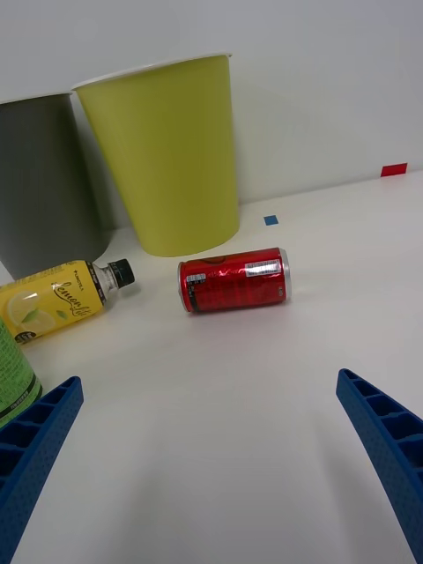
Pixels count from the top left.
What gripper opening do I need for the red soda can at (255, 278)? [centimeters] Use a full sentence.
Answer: Width-wise, the red soda can at (255, 278) comes in at 5.2 cm.
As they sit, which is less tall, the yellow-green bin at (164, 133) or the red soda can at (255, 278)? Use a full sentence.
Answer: The one that's less tall is the red soda can.
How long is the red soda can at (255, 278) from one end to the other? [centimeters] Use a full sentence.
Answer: The estimated length of the red soda can at (255, 278) is 10.4 cm.
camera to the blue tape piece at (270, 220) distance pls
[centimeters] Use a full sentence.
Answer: The camera is separated from the blue tape piece at (270, 220) by 53.7 cm.
